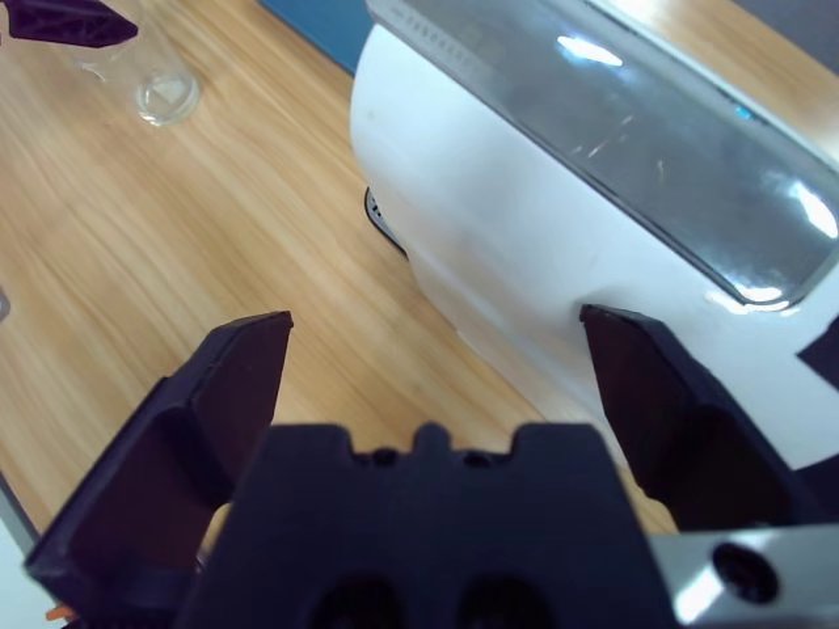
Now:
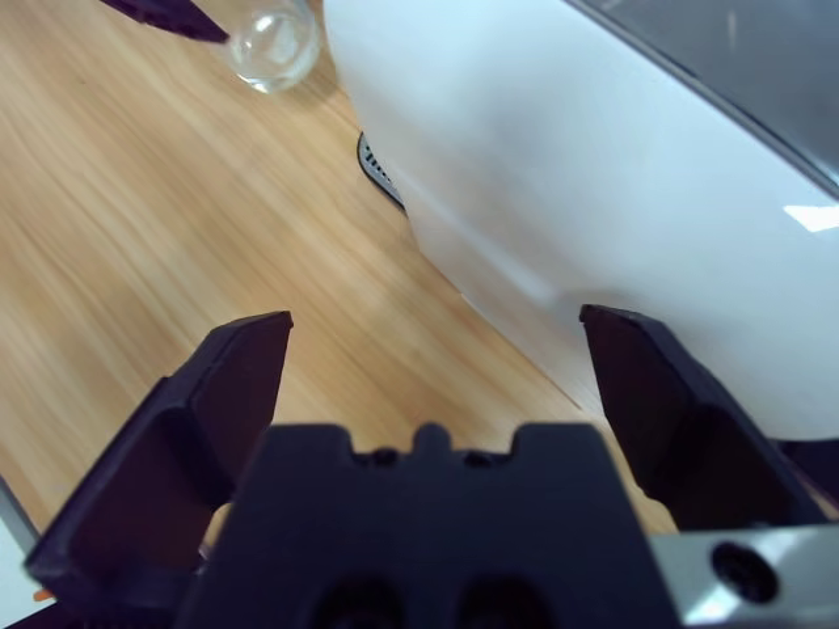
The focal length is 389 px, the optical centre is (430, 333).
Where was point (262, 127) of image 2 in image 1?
[278, 176]
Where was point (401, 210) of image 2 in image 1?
[404, 255]
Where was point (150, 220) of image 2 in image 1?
[169, 258]
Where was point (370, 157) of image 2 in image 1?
[375, 209]
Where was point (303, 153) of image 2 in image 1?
[315, 201]
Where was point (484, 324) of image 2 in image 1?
[478, 360]
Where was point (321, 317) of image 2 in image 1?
[328, 351]
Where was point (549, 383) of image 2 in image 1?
[538, 415]
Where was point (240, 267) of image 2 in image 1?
[253, 303]
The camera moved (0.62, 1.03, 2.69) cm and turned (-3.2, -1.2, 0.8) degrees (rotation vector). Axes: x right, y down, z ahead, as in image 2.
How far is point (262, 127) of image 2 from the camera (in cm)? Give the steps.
Match in image 1: (278, 176)
Lens distortion: small
Corrected for the turn = (278, 176) rotated by (3.2, 1.2, -0.8) degrees = (281, 154)
Shift in y = 154 - 127 = 27 px
Pixels from centre = 154 - 333 = -179 px
Depth = (focal length · move down - pixels from centre · move ahead) / shift = (389 · 1.03 - (-179) · 2.69) / 27 = (400.67 - (-481.51)) / 27 = 882.18 / 27 = 32.7 cm
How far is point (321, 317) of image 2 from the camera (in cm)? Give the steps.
Match in image 1: (328, 351)
Lens distortion: small
Corrected for the turn = (328, 351) rotated by (3.2, 1.2, -0.8) degrees = (337, 331)
Shift in x = 337 - 321 = 16 px
Pixels from centre = 337 - 430 = -93 px
Depth = (focal length · move right - pixels from centre · move ahead) / shift = (389 · 0.62 - (-93) · 2.69) / 16 = (241.18 - (-250.17)) / 16 = 491.35 / 16 = 30.7 cm
